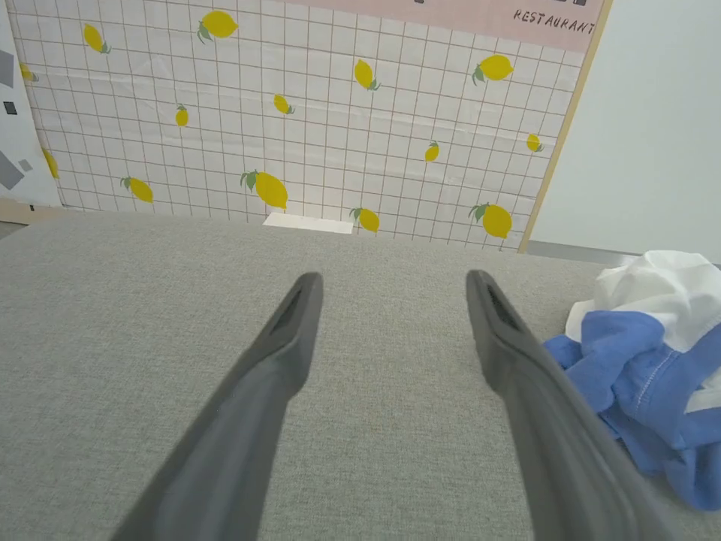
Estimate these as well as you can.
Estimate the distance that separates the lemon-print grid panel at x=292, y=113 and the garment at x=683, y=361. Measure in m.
approximately 0.824 metres
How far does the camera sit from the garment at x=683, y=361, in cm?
approximately 20.3 centimetres
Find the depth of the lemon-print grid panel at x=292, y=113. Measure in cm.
approximately 82.9 centimetres
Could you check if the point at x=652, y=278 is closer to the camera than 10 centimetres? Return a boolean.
false
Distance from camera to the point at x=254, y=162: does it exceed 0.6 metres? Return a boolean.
true
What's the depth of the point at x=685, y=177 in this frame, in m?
approximately 0.998 metres
